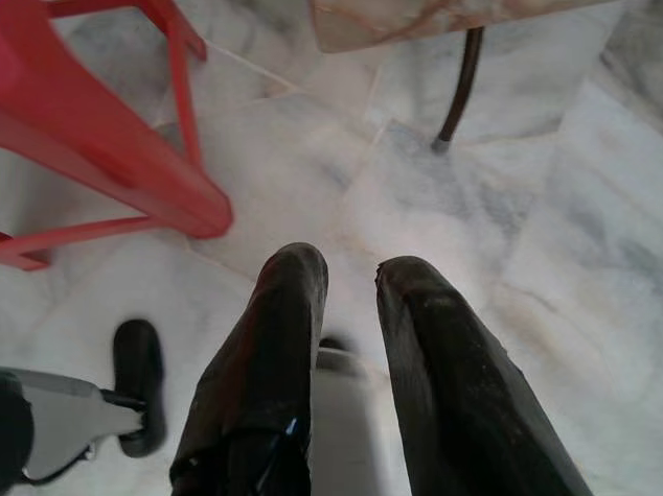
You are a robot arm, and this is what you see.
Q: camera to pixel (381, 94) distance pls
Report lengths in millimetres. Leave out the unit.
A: 695
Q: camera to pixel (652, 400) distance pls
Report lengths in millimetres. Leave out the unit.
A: 661
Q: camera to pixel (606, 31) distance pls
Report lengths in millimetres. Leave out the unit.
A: 725
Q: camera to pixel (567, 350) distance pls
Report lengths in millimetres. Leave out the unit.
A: 666
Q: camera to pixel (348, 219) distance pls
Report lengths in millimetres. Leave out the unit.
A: 674
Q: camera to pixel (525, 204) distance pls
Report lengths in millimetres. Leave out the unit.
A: 685
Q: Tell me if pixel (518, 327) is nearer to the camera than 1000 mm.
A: Yes
